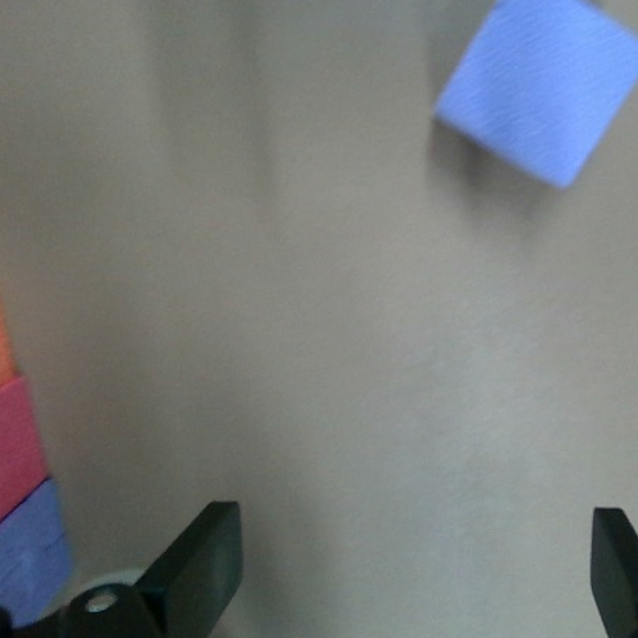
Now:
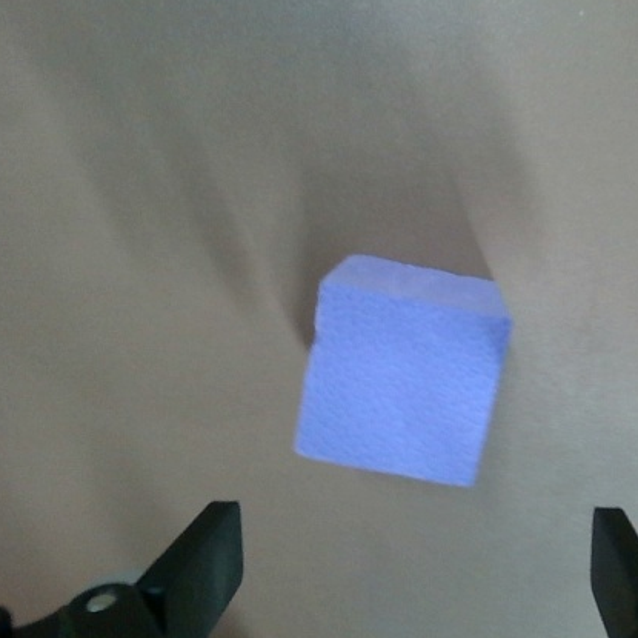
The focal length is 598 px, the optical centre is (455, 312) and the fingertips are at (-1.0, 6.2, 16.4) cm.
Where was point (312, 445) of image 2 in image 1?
[458, 103]
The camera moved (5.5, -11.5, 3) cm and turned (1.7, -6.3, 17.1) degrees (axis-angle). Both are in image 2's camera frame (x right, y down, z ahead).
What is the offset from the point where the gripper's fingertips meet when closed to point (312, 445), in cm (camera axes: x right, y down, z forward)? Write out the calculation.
Same point in image 1: (458, 103)
Lens distortion: small
Corrected for the turn = (458, 103) rotated by (-1.7, 6.3, -17.1) degrees = (464, 121)
Parallax in y = 121 - 445 = -324 px
Pixels from centre = 121 - 312 = -191 px
Depth = (focal length * move down - pixels from centre * move ahead) / parallax = (598 * (-11.5) - (-191) * 3) / (-324) = (-6877 - (-573)) / (-324) = -6304 / (-324) = 19.5 cm
Right of the camera = (x - centre x) * depth / focal length = (312 - 455) * 19.5 / 598 = -4.7 cm
Down from the camera = (y - centre y) * depth / focal length = (445 - 312) * 19.5 / 598 = 4.3 cm
Offset = (right, down, depth) - fingertips = (-4.7, 4.3, 19.5) - (-1.0, 6.2, 16.4) = (-3.7, -1.9, 3.1) cm
If I closed now, would that point be between the fingertips? no
